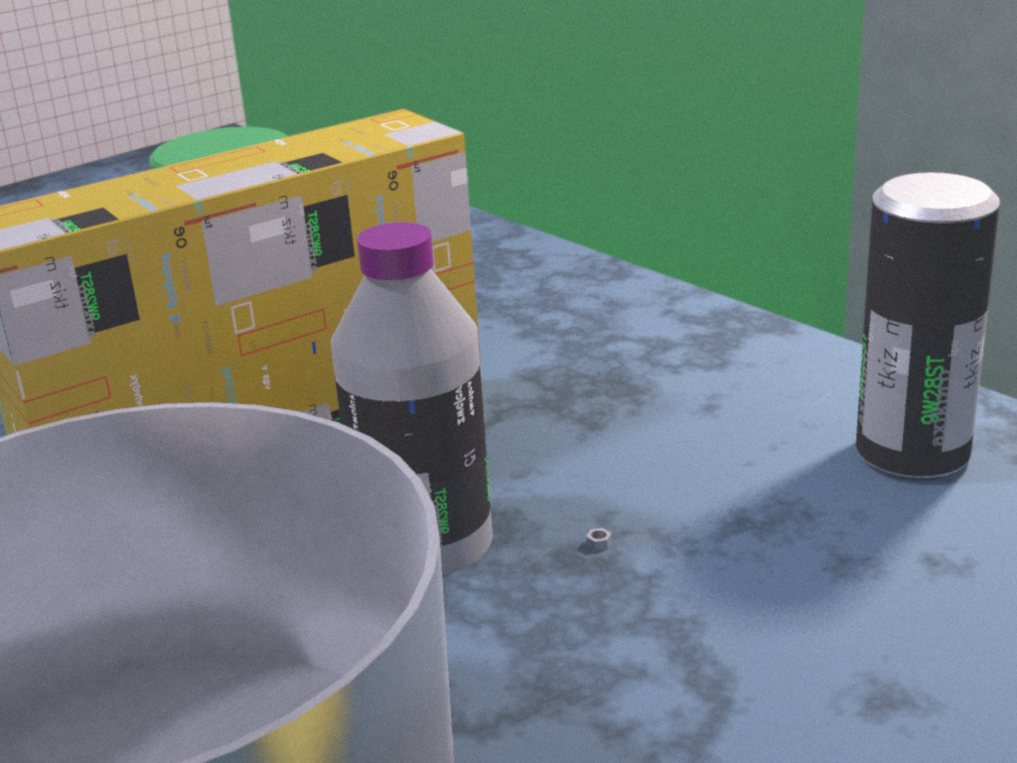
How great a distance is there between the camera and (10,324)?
0.550 meters

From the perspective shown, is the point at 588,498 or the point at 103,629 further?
the point at 588,498

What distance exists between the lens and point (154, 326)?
0.586 m

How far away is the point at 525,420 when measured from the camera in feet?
2.334

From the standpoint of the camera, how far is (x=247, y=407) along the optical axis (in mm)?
495

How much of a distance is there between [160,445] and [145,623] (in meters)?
0.078

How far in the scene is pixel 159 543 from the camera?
1.712 feet

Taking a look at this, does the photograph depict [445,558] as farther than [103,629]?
Yes

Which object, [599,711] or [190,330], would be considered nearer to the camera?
[599,711]

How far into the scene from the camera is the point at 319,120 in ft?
11.856

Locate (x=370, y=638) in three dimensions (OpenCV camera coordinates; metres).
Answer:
(-0.051, 0.095, 0.511)

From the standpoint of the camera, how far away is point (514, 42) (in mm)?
4250

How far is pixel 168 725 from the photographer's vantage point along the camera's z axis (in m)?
0.512

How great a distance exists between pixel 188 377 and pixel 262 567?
0.117 m

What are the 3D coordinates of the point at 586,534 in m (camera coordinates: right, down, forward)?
(0.035, 0.068, 0.616)

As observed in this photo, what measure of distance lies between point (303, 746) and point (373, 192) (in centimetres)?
32.7

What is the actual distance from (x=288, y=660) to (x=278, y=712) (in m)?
0.031
